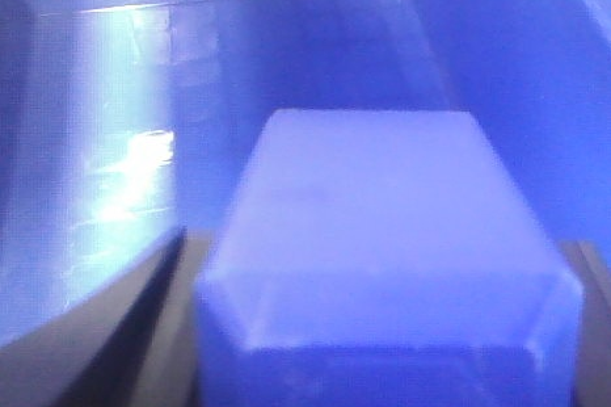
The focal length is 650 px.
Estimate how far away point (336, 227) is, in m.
0.083
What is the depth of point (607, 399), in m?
0.075
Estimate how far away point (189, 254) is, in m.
0.107
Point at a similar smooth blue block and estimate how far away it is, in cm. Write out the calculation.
Position in the image: (376, 247)
Opposite edges: (197, 296), (582, 296)
Size in pixels = 582 - 197 = 385 px
True size ~ 4.3 cm
Depth = focal length * true size / size in pixels = 650 * 4.3 / 385 = 7.3 cm
